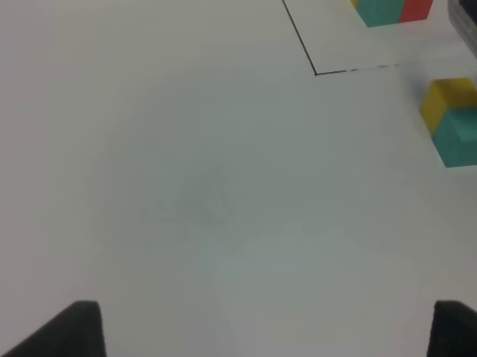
The gripper tips — how far from the teal cube at x=468, y=138? (Unit: centimeters) Leave out the unit.

37.7

